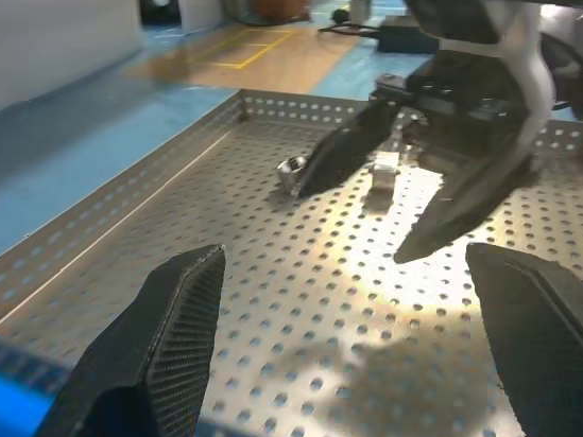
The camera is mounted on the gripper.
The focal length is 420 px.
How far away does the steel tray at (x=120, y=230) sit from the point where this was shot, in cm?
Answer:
35.6
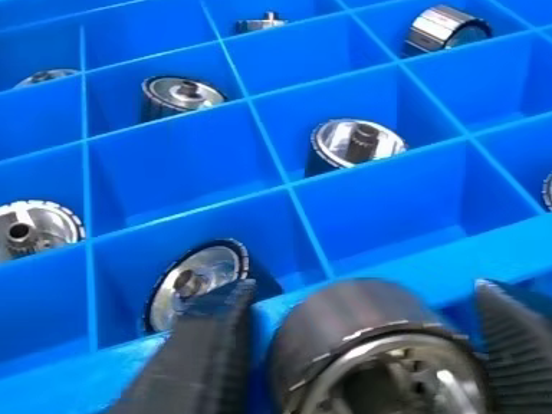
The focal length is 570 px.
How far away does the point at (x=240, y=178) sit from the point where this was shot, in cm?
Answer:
20.6
